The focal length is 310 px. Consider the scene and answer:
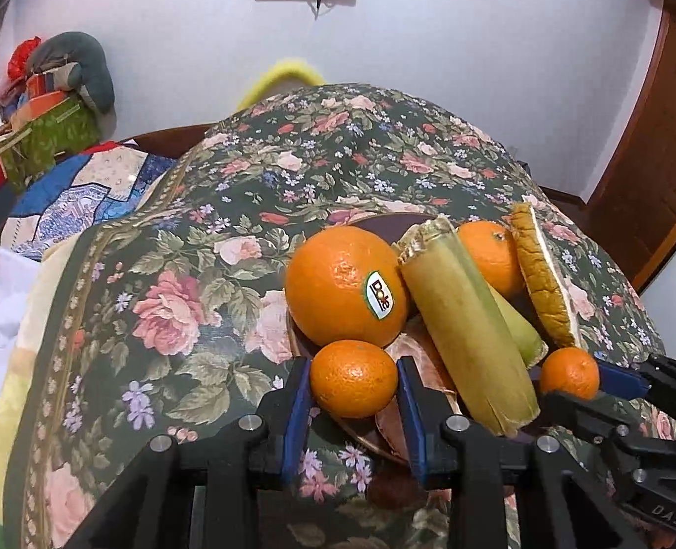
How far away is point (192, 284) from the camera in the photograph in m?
0.176

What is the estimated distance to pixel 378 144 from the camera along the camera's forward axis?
1.384 ft

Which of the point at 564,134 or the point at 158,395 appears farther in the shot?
the point at 564,134

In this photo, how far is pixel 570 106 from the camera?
3.997ft

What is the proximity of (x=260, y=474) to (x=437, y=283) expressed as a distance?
4.03 inches

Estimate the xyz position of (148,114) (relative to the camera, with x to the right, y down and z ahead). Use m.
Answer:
(-0.923, -0.780, 1.114)

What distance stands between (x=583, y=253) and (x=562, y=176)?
1974 mm

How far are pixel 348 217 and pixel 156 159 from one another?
0.713 meters

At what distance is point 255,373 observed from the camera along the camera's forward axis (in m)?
0.152

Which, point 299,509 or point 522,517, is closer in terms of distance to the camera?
point 522,517

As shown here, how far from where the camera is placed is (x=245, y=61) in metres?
1.045

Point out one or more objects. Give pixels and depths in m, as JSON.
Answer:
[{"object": "brown plate", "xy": [395, 452], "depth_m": 0.116}, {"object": "large orange", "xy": [340, 281], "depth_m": 0.132}, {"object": "small mandarin", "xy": [354, 378], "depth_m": 0.101}, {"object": "dark floral cloth", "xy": [167, 276], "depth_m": 0.176}]

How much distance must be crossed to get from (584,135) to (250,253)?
2.231 m

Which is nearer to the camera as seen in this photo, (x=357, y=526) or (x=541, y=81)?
(x=357, y=526)

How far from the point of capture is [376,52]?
108.0 cm

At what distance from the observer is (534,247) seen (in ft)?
0.510

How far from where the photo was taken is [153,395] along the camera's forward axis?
5.07 inches

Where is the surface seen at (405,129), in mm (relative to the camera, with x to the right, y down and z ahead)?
(111, -246, 466)
